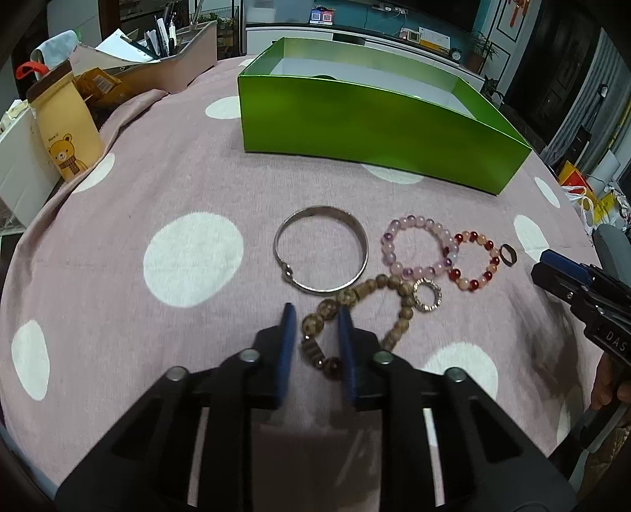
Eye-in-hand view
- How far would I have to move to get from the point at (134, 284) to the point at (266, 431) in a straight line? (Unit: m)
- 0.119 m
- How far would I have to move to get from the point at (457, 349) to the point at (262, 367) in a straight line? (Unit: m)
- 0.121 m
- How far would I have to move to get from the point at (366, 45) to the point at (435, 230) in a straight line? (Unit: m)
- 1.849 m
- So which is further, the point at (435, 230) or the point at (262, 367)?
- the point at (435, 230)
